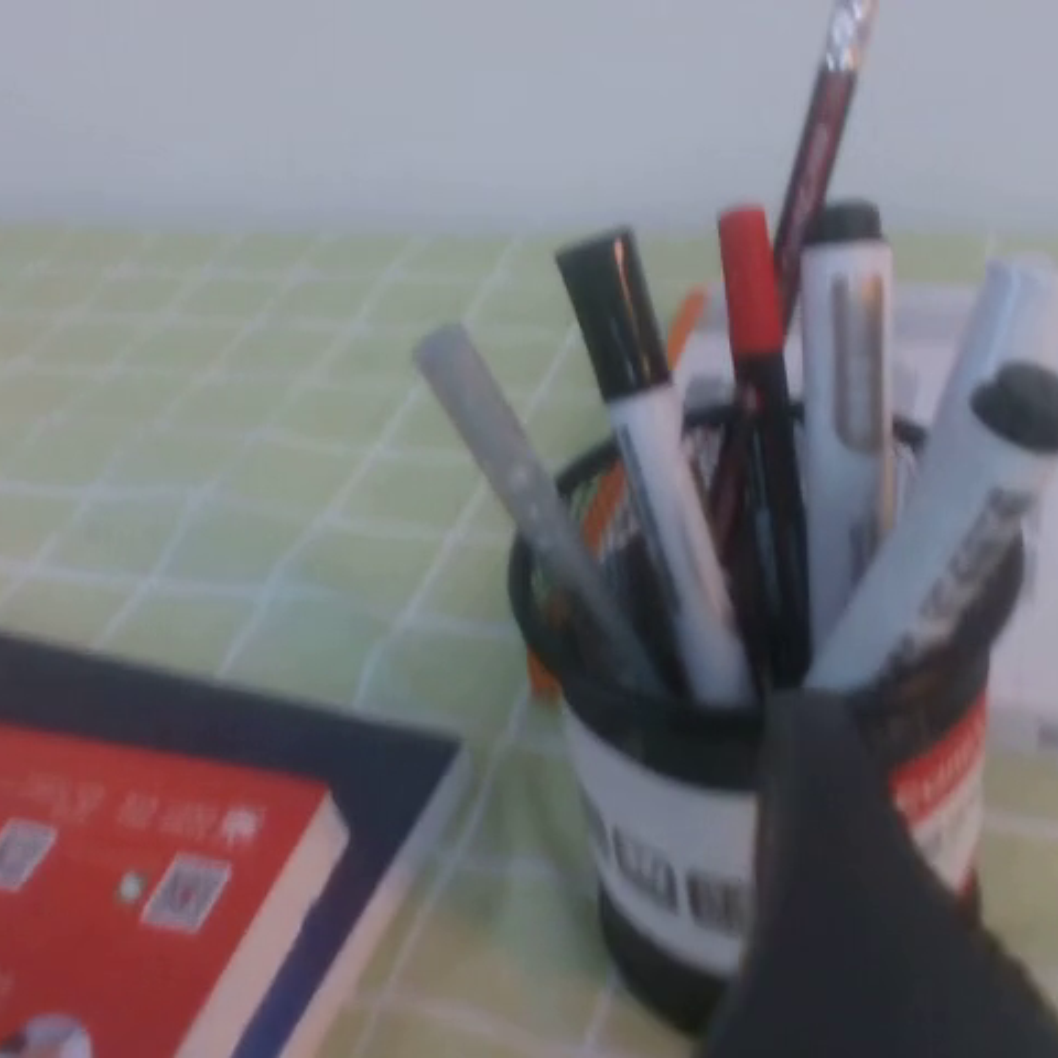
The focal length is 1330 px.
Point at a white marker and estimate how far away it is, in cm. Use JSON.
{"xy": [995, 461], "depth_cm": 19.3}
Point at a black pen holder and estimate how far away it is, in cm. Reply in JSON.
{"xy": [666, 765], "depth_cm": 23.4}
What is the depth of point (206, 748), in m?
0.356
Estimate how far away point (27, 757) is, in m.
0.342
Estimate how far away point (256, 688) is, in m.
0.385
